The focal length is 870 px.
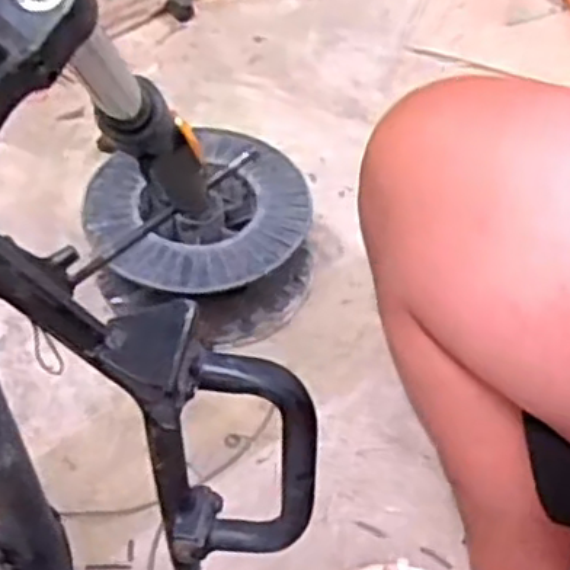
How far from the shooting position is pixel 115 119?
554 mm

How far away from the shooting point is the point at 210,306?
1.066 metres

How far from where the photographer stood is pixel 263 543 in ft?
1.576

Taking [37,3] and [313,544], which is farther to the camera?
[313,544]

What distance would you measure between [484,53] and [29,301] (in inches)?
51.28

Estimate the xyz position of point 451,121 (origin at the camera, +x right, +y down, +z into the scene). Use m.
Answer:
(0.093, -0.089, 0.503)

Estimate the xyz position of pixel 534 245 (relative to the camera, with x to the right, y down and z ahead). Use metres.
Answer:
(0.128, -0.020, 0.450)

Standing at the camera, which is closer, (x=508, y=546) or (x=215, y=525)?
(x=215, y=525)

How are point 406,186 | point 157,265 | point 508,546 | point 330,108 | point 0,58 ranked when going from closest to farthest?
point 0,58 → point 406,186 → point 508,546 → point 157,265 → point 330,108

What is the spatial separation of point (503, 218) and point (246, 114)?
0.968 m

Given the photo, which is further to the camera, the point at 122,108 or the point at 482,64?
the point at 482,64

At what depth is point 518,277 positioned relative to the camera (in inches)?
17.95

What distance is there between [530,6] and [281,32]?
452 millimetres

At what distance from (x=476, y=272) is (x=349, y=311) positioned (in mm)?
653

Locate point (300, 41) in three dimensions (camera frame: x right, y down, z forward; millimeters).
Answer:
(29, -395, 1532)

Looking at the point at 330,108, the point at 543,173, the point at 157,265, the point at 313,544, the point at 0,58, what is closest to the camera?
the point at 0,58

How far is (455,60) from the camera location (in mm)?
1516

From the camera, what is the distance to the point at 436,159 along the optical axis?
1.629 feet

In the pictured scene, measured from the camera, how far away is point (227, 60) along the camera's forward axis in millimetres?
1506

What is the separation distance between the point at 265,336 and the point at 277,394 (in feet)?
2.164

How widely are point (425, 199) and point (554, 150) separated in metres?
0.073

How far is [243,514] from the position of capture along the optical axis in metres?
0.952

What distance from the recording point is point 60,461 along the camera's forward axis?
0.975 meters
